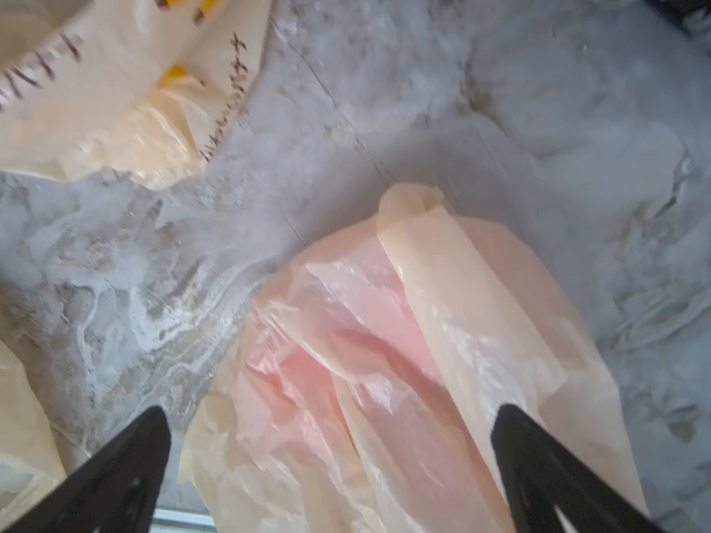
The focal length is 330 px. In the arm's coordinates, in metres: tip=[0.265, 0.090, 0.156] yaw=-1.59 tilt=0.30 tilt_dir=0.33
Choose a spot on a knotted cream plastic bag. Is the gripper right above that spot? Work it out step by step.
Knotted cream plastic bag: pixel (456, 307)
Spot straight below the gripper: (350, 320)
Error right in the image ≈ 0.044 m
Error up in the image ≈ 0.015 m
Image right, in the arm's axes = (cos(yaw), sin(yaw)) = (cos(-1.59), sin(-1.59)) = (-0.019, -1.000)
Image up, in the arm's axes = (-sin(yaw), cos(yaw)) = (1.000, -0.019)
Move = error right · image right + error up · image up = 0.044 · (-0.019, -1.000) + 0.015 · (1.000, -0.019) = (0.014, -0.044) m
New position = tip + move = (0.265, 0.090) + (0.014, -0.044) = (0.279, 0.046) m
Length of the move = √(0.014² + (-0.044)²) = 0.046 m
Lined up (within 0.02 m)? 0.046 ≥ 0.02, so no
